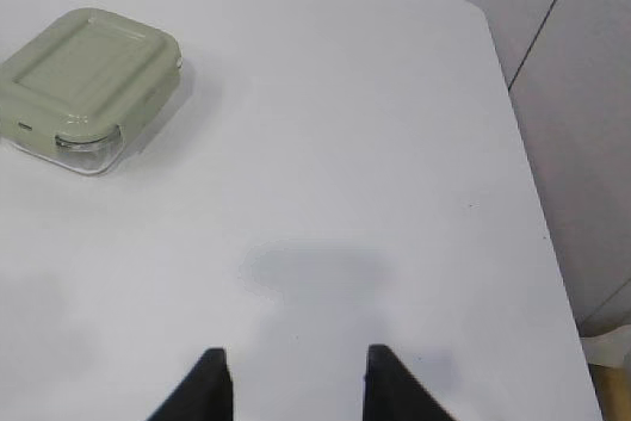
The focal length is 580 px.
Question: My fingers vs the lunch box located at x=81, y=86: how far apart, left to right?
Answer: Left: 0.140 m.

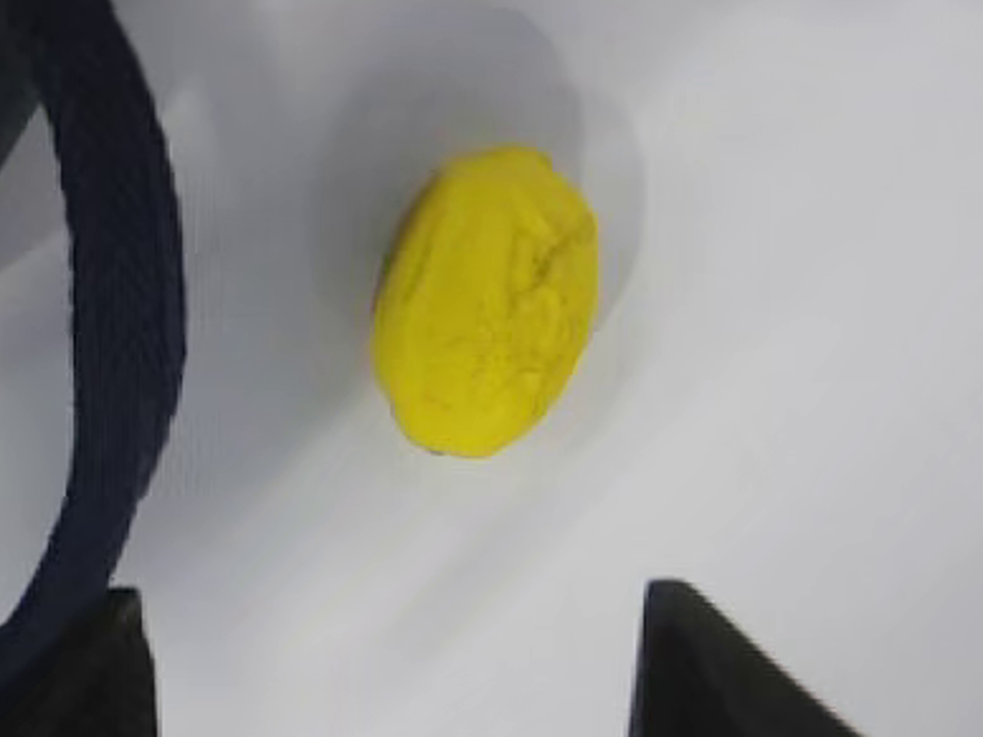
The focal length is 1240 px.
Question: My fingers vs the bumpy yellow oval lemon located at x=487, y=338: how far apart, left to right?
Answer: Right: 0.026 m.

